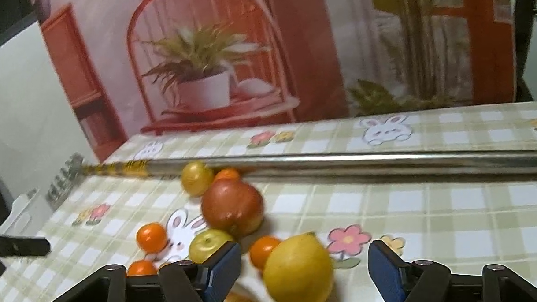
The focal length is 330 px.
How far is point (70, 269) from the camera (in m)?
0.363
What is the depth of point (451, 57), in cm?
60.5
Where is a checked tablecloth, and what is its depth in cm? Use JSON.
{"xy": [451, 214], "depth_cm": 29.8}
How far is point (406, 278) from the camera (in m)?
0.100
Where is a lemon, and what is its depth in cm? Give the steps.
Position in the image: (298, 272)
Endpoints: (271, 297), (328, 252)
Size in pixels = sqrt((328 - 271)**2 + (297 - 252)**2) = 73 px
Real size ~ 5.6 cm
Depth = focal length * real size / size in pixels = 330 * 5.6 / 73 = 25.3 cm
